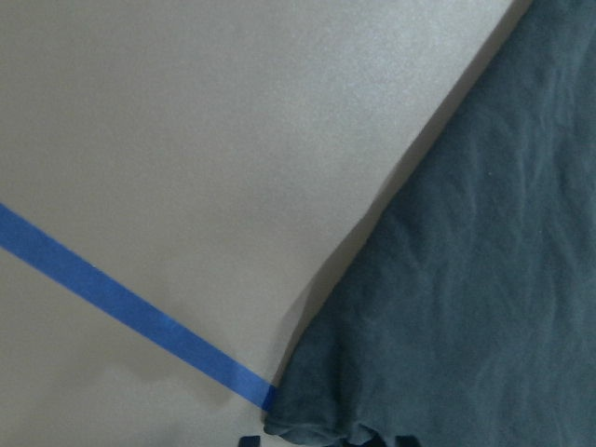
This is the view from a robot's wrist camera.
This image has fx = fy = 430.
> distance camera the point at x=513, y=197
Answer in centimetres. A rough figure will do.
It's roughly 20 centimetres from the lens.
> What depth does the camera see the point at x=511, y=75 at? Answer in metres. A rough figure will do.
It's 0.19 metres away.
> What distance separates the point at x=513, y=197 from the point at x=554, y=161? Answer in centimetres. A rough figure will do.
The distance is about 3 centimetres.
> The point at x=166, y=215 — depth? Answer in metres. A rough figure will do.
About 0.14 metres from the camera.
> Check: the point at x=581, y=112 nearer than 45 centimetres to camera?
Yes
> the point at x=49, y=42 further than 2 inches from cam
Yes
